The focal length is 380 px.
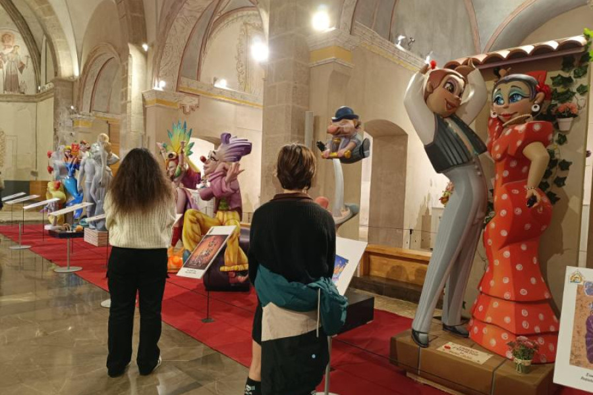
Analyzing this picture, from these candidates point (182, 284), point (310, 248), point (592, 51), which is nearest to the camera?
point (310, 248)

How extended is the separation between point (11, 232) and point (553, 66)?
11761 mm

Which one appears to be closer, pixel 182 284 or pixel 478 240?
pixel 478 240

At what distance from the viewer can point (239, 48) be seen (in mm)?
13961

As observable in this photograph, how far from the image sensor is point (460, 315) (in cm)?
308

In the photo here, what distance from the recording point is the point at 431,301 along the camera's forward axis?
288 centimetres

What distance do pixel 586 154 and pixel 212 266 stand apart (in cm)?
417

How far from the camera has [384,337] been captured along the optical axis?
3.76 m

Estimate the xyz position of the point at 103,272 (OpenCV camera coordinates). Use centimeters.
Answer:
(-303, 118, 604)

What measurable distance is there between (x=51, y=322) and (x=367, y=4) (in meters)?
6.17

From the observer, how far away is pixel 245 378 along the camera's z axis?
2902 mm

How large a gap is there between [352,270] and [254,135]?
1117 centimetres

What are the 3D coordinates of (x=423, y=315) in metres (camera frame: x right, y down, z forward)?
(0.95, 0.89, 2.88)

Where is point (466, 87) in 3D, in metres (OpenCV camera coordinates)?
(1.44, -0.93, 3.25)

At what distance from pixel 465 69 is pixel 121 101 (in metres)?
10.2

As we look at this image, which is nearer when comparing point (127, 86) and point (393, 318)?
point (393, 318)

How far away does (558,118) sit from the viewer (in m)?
2.97

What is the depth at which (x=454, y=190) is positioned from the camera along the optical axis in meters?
2.87

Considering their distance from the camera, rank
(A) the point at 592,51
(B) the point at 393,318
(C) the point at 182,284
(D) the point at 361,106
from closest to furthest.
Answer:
(A) the point at 592,51 < (B) the point at 393,318 < (C) the point at 182,284 < (D) the point at 361,106

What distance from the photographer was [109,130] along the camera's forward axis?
15539mm

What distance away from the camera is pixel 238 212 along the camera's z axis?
5215mm

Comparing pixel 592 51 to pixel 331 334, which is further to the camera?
pixel 592 51

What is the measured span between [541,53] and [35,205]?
27.5 ft
